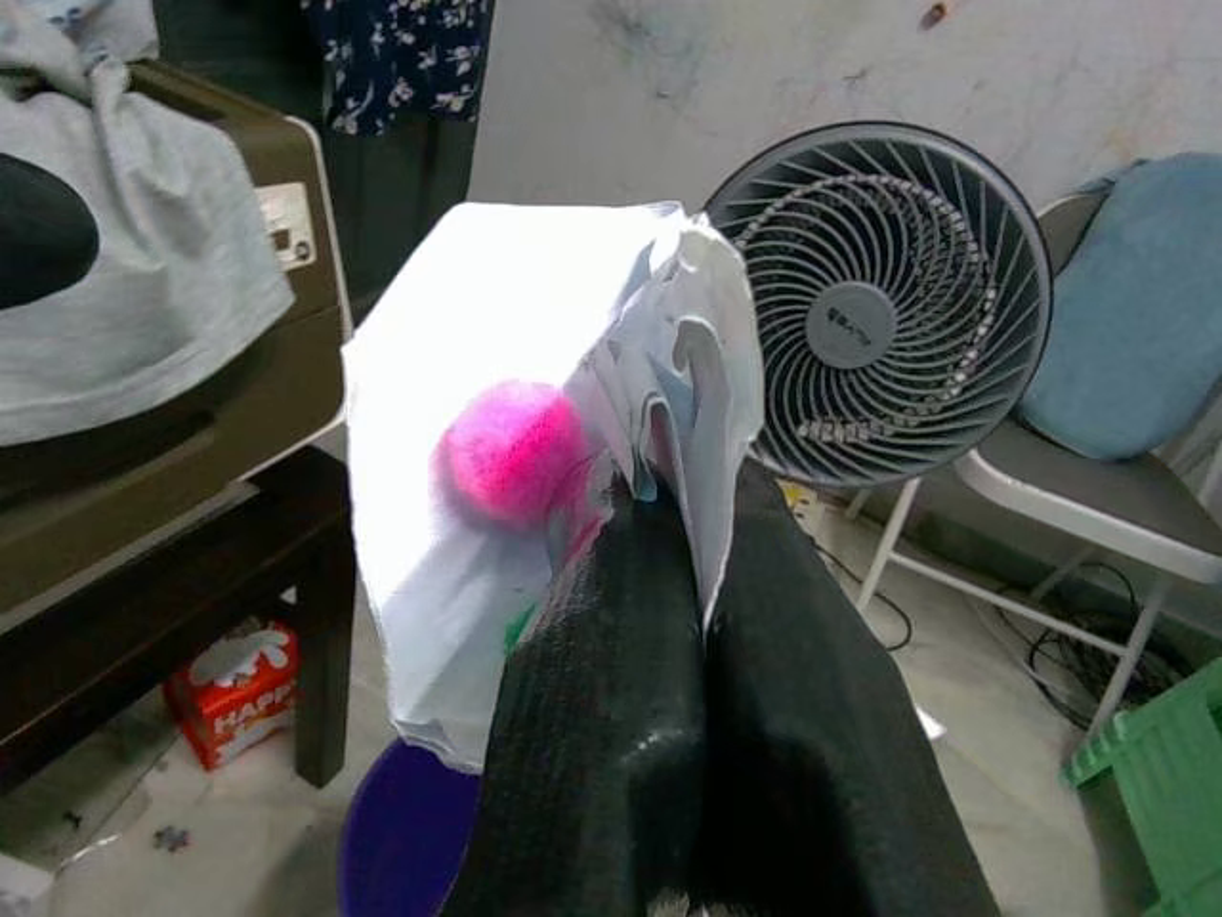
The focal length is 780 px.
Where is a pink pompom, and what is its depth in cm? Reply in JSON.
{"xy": [512, 453], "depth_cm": 11.2}
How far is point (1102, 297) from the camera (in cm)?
111.7
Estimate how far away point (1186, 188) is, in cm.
109.0
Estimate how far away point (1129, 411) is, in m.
1.119
